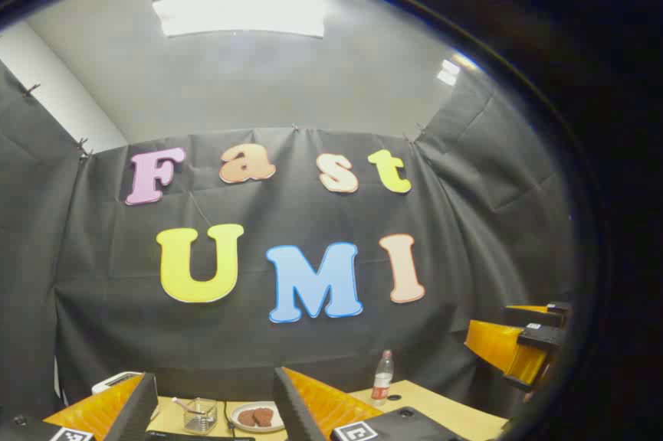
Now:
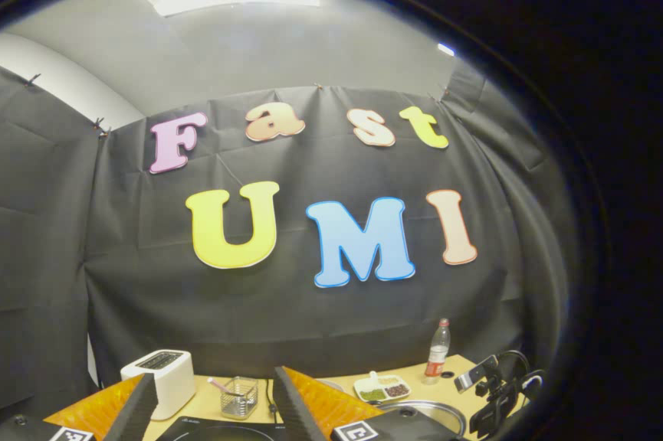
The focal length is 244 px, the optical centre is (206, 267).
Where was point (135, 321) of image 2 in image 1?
[101, 345]
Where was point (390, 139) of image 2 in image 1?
[353, 185]
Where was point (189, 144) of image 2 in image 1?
[165, 179]
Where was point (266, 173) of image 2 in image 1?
[233, 215]
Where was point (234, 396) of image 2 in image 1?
[196, 414]
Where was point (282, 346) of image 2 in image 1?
[238, 372]
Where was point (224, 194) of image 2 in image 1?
[193, 233]
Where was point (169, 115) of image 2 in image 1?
[150, 147]
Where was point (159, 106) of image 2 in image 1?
[143, 133]
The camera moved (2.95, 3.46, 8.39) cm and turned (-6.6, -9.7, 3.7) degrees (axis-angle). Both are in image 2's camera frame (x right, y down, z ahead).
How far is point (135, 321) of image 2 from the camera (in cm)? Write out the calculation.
Match in image 1: (101, 345)
Lens distortion: too large to triangulate
Estimated depth ~ 97.5 cm
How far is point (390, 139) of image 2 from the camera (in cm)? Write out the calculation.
Match in image 1: (353, 185)
Lens distortion: too large to triangulate
Estimated depth ~ 67.5 cm
